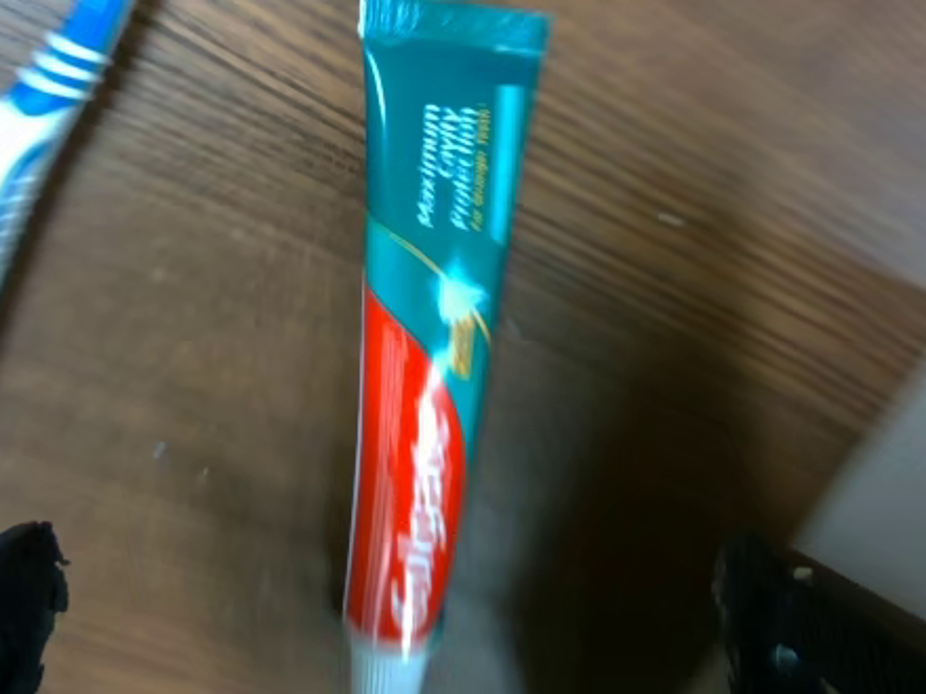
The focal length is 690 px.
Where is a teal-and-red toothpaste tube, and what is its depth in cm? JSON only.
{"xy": [453, 53], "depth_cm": 12.1}
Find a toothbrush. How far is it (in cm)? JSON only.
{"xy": [26, 116], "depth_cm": 11.8}
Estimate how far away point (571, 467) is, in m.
0.166
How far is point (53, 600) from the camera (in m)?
0.095
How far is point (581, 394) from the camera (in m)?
0.159
